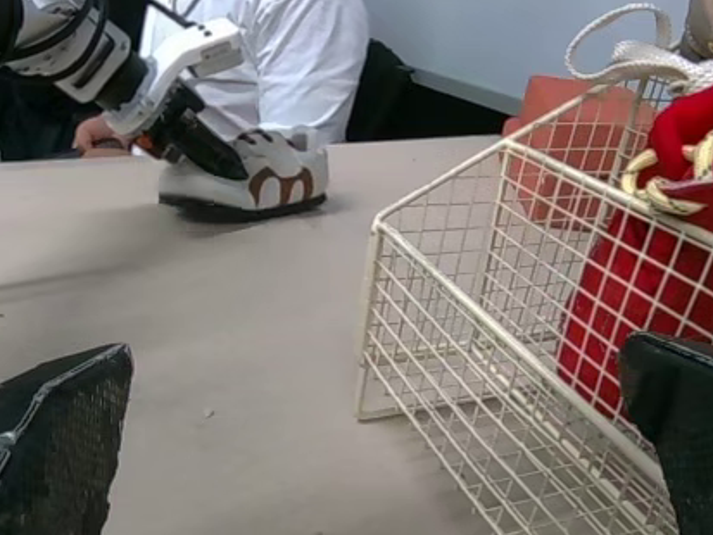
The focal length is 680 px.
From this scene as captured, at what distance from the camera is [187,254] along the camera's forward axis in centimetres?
48.7

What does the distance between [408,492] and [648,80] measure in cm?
21.2

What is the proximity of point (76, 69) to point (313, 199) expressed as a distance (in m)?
0.225

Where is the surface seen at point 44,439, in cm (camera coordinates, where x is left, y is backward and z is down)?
(3.4, -7.1, 1.9)

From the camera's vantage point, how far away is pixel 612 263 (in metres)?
0.263

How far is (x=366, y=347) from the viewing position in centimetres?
33.3

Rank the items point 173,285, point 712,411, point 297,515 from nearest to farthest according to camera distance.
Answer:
point 712,411, point 297,515, point 173,285

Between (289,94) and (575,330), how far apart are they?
67.4 cm

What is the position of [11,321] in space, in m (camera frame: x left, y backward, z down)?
(0.206, -0.388, 0.033)

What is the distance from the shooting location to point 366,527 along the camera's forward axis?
0.281 m

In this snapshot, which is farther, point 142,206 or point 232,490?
point 142,206

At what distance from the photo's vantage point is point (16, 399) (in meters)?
0.072

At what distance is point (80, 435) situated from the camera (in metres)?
0.080

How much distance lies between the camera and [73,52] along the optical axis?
426 mm

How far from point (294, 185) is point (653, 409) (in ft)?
1.579

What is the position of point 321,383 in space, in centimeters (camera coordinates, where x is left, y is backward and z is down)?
(2.0, -36.6, 6.4)

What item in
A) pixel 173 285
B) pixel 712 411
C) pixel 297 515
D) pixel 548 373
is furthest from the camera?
pixel 173 285

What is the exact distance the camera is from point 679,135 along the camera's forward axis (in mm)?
239

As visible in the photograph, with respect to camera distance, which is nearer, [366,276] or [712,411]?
[712,411]

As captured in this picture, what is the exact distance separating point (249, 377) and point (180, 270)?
134 millimetres

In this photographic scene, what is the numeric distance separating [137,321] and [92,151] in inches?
29.75

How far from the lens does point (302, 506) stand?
28.6 centimetres
